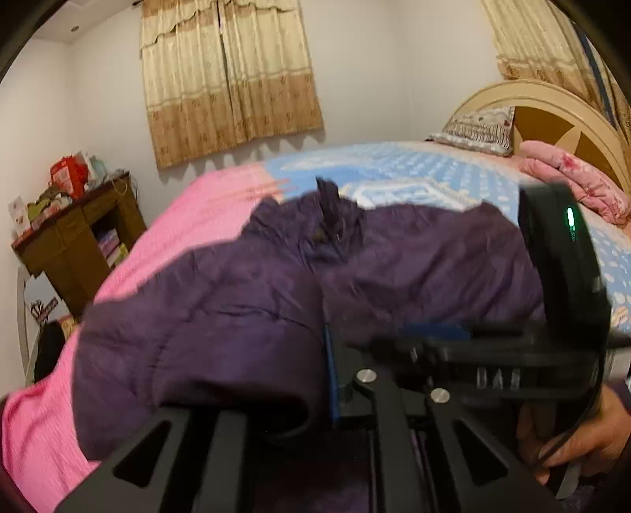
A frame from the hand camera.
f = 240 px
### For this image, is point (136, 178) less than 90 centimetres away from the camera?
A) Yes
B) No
B

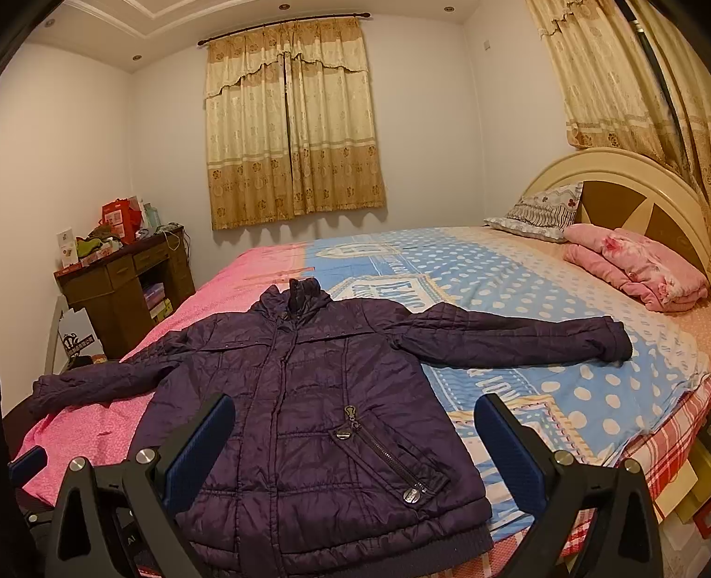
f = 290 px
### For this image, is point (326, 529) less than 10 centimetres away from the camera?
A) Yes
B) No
B

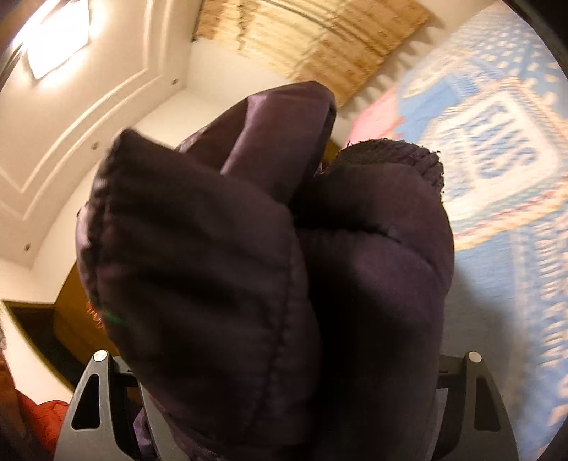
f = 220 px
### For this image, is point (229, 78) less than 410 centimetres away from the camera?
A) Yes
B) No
A

